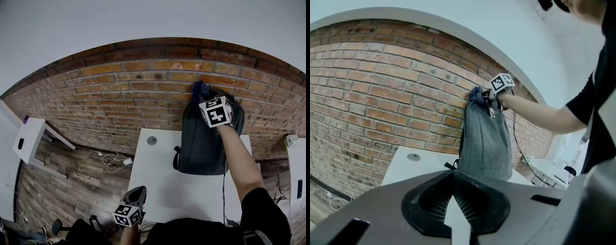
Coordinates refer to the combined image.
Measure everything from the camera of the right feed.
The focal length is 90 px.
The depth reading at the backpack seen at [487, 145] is 335 mm.
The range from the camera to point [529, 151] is 1020 mm.
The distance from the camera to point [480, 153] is 313 mm.
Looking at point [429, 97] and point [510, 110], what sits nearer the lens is point [429, 97].
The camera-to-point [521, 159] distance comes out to 976 mm.
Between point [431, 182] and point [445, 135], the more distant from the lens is point [445, 135].
